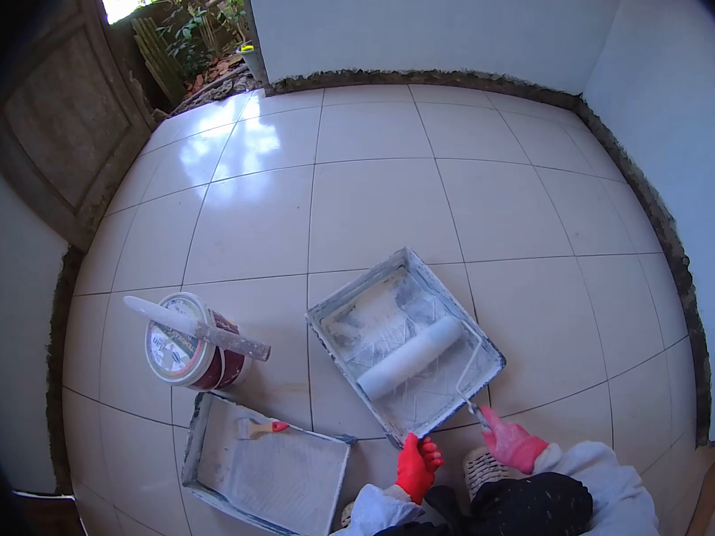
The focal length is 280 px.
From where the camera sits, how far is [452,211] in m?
0.755

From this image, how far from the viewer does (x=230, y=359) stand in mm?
487

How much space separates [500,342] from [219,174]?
307.0 centimetres

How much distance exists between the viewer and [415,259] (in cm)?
62.2

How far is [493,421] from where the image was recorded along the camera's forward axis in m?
0.378

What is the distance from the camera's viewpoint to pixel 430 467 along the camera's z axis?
40.0cm

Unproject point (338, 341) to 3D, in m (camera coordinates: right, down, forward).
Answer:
(-0.043, 0.163, 0.602)

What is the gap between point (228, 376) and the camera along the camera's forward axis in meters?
0.494

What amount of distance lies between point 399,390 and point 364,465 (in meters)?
0.187

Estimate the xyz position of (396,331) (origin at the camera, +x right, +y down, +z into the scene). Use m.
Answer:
(0.084, 0.137, 0.585)

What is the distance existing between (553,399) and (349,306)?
0.558m

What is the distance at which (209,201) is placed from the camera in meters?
0.827

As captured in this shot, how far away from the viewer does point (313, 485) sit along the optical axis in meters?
0.432

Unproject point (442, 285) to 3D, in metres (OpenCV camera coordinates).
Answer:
(0.182, 0.037, 0.577)

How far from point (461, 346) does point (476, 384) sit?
90 millimetres

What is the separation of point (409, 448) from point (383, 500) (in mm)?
121

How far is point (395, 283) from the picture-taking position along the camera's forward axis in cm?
65.6

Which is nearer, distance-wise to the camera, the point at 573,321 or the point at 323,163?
the point at 573,321

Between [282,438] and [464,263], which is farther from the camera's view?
[464,263]

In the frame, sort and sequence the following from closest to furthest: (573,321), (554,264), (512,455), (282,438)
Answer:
(512,455)
(282,438)
(573,321)
(554,264)

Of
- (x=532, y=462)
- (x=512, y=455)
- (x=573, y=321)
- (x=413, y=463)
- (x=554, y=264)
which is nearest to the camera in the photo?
(x=532, y=462)

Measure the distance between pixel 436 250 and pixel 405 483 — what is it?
0.551 metres
